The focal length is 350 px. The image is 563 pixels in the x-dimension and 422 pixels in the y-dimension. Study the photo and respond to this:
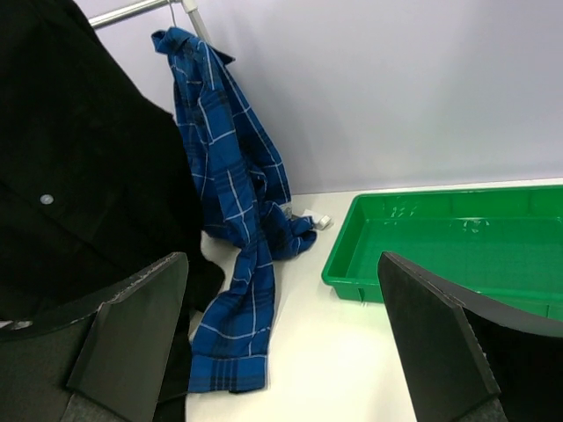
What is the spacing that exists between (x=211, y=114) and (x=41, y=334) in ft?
1.692

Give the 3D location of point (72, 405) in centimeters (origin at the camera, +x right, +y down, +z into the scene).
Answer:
(-4.5, 4.0, 7.2)

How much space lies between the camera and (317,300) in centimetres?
61.3

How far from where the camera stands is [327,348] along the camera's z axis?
1.736 feet

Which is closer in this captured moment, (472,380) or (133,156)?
(472,380)

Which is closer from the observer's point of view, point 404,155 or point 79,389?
point 79,389

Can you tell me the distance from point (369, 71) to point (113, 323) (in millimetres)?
726

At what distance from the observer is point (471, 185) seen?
75.9 centimetres

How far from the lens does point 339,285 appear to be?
56.1 cm

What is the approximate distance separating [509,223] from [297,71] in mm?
519

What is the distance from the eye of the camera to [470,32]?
1.963 ft

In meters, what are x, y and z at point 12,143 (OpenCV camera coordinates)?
(-0.297, -0.078, 0.371)

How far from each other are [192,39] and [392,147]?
0.476m

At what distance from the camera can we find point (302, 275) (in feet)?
2.227

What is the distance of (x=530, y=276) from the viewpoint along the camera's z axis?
0.514m

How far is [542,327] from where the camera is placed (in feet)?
0.223
